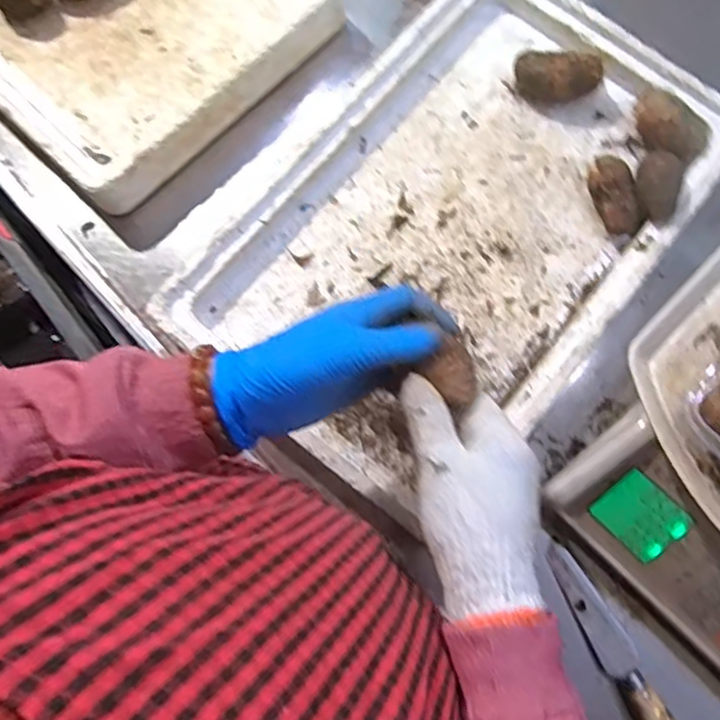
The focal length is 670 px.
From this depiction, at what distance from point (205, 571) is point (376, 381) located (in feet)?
0.538

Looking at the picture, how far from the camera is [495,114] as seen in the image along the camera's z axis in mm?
610

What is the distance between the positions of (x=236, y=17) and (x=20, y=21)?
206 millimetres

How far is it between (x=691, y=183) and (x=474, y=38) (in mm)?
248

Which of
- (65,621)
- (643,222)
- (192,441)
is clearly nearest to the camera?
(65,621)

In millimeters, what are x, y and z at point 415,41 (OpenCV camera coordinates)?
(51, -286, 598)

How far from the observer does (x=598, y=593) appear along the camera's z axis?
51.2 centimetres

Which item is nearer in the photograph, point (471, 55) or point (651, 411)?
point (651, 411)

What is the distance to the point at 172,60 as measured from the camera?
0.644m

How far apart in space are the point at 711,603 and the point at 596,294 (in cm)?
25.5

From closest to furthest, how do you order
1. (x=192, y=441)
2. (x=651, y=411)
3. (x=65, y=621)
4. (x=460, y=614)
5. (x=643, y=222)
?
(x=65, y=621) → (x=460, y=614) → (x=192, y=441) → (x=651, y=411) → (x=643, y=222)

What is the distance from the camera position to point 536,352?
54.8cm

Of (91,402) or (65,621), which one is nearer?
(65,621)

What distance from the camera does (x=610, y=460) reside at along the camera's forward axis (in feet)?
1.548

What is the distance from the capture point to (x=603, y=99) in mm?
599

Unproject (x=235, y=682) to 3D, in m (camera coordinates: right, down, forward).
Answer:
(-0.039, 0.103, 0.216)

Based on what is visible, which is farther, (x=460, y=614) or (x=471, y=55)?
(x=471, y=55)

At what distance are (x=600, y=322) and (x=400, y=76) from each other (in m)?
0.283

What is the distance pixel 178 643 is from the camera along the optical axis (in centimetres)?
21.8

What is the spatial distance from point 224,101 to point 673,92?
398mm

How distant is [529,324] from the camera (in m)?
0.555

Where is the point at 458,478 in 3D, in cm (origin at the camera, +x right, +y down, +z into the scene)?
(5.4, 6.4, 35.8)

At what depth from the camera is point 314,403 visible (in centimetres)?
39.3
